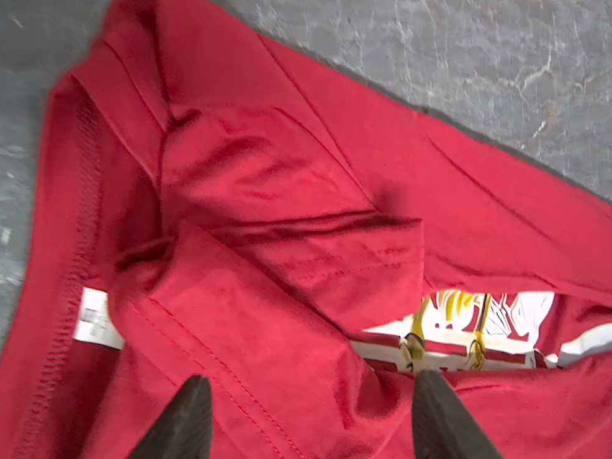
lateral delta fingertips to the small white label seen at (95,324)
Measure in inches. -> Best guess: 3.4in left.
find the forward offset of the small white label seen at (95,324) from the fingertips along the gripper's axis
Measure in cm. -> Still 6.4cm.
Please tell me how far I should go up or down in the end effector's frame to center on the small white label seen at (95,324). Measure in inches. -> Go 1.6in down.
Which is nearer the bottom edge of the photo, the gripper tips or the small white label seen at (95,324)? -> The gripper tips are closer to the bottom edge than the small white label seen at (95,324).
